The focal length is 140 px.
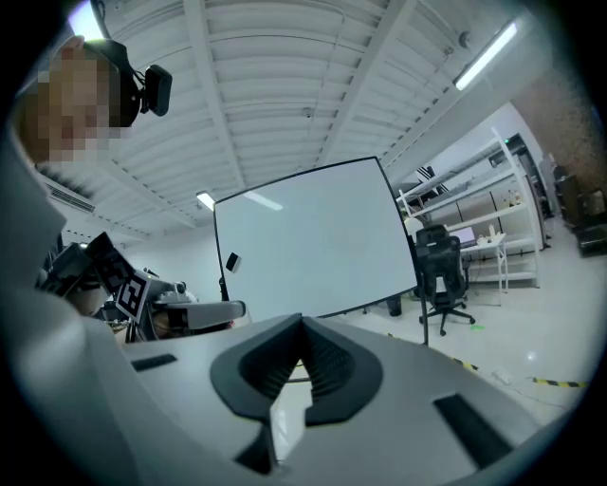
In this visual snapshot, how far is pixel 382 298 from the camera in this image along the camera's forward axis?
0.752m

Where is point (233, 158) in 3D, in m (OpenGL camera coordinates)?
(-0.968, 1.180, -1.756)

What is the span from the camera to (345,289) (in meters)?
0.787

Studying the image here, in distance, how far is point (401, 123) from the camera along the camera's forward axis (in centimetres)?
179.2

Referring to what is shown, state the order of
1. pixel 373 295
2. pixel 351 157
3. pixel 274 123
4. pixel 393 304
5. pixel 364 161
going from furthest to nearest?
pixel 351 157, pixel 393 304, pixel 274 123, pixel 364 161, pixel 373 295

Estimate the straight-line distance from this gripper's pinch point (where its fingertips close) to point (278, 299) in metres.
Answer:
0.792

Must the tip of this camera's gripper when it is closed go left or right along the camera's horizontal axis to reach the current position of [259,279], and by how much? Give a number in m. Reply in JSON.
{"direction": "left", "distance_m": 0.258}

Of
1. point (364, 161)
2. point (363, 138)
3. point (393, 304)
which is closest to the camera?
point (364, 161)

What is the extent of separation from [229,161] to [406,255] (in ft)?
7.650

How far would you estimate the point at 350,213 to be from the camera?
830mm

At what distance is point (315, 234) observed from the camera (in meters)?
0.842

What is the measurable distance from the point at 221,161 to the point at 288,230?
2.070m

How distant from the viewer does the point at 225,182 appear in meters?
2.511

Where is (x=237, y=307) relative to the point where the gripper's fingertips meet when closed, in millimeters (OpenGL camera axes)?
(-83, -39, -74)

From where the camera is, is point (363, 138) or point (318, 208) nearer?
point (318, 208)

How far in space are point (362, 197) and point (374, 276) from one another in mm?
481

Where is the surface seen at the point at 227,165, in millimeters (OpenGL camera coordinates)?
(-1276, 1288, -2116)

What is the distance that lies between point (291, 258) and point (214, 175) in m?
2.411

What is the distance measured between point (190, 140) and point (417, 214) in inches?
153.26

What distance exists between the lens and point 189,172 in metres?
1.907

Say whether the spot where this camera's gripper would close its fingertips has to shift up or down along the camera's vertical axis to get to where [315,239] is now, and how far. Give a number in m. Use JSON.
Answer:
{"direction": "up", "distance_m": 0.062}

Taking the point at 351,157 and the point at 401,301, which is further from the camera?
the point at 351,157

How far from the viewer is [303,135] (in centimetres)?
190.4

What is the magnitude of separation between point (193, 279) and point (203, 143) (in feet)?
10.906

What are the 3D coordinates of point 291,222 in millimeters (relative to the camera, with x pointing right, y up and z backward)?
(-64, 114, -867)

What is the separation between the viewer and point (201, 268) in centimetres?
331.4
